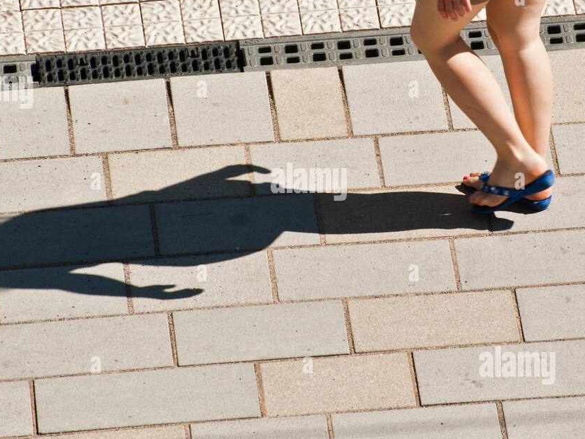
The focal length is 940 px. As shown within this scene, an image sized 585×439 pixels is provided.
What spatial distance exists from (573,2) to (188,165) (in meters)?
2.18

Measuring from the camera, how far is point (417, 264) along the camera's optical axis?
4250 millimetres

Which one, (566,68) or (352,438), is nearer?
(352,438)

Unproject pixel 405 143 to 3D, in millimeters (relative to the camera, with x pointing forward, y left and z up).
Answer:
(4501, -542, 364)

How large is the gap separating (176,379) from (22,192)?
1129 millimetres

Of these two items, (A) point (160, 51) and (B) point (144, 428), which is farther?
(A) point (160, 51)

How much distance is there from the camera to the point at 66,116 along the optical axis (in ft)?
14.7

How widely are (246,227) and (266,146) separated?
42cm

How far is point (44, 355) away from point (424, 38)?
2072mm

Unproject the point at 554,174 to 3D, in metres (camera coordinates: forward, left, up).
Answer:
(4.44, -1.24, 0.21)

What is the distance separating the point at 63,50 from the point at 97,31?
0.19 meters

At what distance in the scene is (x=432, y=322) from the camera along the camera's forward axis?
13.6 ft

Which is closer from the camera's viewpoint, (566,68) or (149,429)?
(149,429)

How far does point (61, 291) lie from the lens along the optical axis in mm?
4152

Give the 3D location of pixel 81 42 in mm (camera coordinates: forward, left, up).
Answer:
(4686, 1043, 874)

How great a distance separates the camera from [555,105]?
459 centimetres

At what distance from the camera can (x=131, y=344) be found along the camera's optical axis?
4074 millimetres

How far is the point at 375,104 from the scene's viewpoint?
4.57 m

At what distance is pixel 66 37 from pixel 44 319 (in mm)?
1458

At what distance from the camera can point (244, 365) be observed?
405 cm

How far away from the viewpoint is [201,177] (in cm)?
439
